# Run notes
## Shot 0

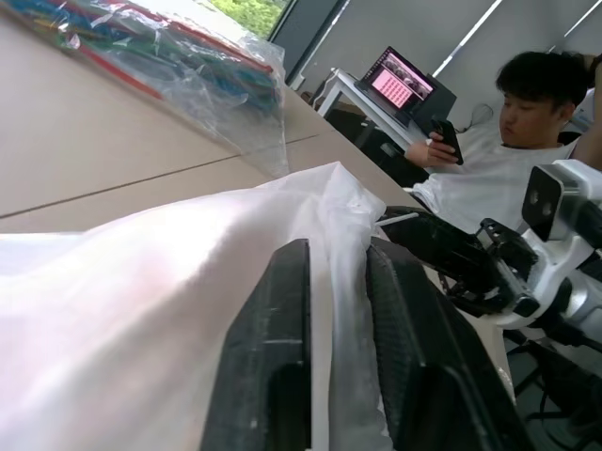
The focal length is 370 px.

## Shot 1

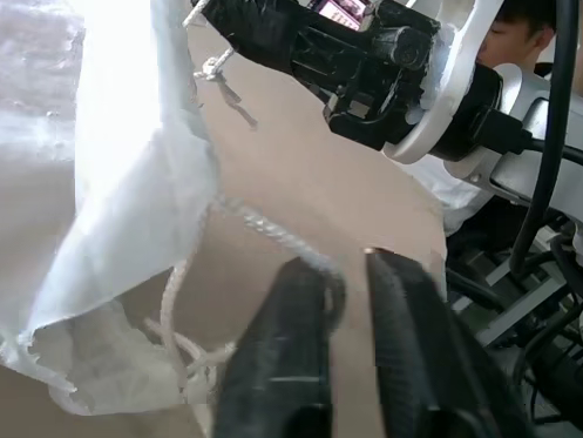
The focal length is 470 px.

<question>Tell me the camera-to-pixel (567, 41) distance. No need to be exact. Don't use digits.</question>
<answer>sixteen centimetres</answer>
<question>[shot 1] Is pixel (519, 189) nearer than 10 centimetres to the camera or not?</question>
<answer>no</answer>
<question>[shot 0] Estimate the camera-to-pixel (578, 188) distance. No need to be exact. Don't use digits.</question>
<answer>twenty-one centimetres</answer>
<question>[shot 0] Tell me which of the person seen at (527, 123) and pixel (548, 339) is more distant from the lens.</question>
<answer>the person seen at (527, 123)</answer>
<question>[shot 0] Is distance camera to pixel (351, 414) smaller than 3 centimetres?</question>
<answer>no</answer>
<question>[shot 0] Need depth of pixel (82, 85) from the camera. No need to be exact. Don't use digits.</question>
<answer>thirty-two centimetres</answer>
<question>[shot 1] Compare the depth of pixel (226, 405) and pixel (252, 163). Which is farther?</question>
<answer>pixel (252, 163)</answer>
